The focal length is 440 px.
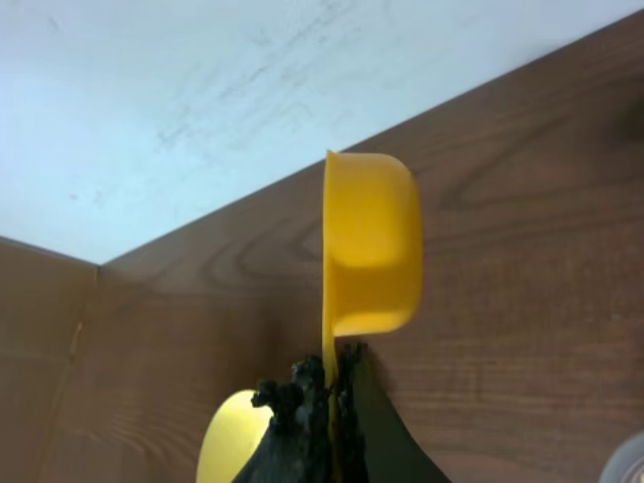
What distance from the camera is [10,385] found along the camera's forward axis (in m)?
0.86

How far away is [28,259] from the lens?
0.93m

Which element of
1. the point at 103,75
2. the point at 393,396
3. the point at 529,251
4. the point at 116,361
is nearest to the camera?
the point at 529,251

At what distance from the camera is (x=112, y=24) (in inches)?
14.16

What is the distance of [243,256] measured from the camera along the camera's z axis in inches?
22.82

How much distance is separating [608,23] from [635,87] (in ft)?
0.21

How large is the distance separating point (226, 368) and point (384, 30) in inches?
15.85

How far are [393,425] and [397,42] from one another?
35.3 cm

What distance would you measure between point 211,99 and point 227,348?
0.29m

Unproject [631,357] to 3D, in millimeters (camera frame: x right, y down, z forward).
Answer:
(177, 66, 247)

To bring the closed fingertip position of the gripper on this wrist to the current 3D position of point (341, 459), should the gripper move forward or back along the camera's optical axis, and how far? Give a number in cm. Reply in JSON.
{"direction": "back", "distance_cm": 3.5}

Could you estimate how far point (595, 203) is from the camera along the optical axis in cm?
29.0

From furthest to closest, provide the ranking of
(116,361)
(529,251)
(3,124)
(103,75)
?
1. (116,361)
2. (3,124)
3. (103,75)
4. (529,251)

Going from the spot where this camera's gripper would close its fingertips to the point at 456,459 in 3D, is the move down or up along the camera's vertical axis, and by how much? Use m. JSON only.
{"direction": "down", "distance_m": 0.114}

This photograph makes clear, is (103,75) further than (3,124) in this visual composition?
No

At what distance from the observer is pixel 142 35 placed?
1.206ft

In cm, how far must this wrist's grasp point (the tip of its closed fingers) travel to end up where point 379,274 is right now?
3.0

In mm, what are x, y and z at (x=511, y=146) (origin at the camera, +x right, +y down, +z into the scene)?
(153, -76, 350)

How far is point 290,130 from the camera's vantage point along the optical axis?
1.566ft

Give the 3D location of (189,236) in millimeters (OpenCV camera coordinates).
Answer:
(-218, -8, 717)

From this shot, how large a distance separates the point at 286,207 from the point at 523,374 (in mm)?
340

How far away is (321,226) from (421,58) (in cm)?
19.9

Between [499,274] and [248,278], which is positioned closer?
[499,274]

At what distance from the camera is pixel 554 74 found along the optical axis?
34.5 cm

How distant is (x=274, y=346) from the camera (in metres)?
0.47

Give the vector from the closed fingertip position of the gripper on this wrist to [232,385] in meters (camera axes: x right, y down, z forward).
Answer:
(-0.102, 0.132, 0.407)

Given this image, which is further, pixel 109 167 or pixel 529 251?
pixel 109 167
